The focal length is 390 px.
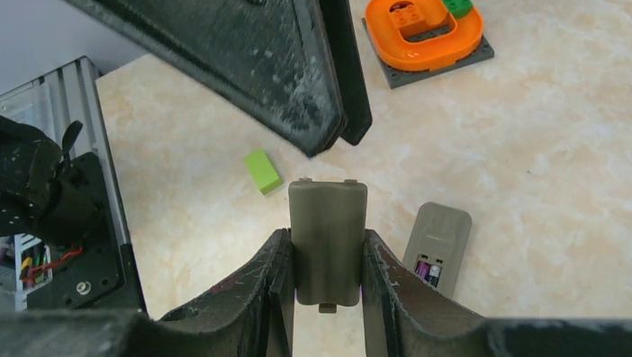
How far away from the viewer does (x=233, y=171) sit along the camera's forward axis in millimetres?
456

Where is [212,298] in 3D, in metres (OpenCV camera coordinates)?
(-0.022, 0.026, 0.085)

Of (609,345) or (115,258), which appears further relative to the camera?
(115,258)

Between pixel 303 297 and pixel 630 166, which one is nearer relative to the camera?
pixel 303 297

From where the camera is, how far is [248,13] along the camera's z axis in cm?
8.9

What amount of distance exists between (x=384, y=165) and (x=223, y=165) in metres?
0.188

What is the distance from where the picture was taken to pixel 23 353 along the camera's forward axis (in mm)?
33

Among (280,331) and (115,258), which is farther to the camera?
(115,258)

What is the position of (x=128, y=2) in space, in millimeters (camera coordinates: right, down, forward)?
(-45, -42, 96)

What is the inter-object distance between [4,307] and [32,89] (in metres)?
0.344

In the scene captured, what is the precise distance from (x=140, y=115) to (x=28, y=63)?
0.226 m

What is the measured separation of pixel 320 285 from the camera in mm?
128

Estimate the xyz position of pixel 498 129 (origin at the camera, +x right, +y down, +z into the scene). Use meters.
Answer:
(0.194, -0.052, 0.402)

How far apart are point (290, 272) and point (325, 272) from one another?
0.060ft

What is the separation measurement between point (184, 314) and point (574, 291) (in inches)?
13.61

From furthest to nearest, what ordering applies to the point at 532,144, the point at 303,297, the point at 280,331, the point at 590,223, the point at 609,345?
the point at 532,144 > the point at 590,223 > the point at 303,297 > the point at 280,331 > the point at 609,345

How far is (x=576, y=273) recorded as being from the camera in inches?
12.47

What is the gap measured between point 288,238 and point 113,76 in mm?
572

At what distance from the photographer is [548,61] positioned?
16.92 inches

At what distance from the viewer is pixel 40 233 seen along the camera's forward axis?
1.324 feet

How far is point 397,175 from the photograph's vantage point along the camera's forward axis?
40.3 cm

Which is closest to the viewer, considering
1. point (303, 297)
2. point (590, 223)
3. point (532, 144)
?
point (303, 297)

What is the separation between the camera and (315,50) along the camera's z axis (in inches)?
3.44
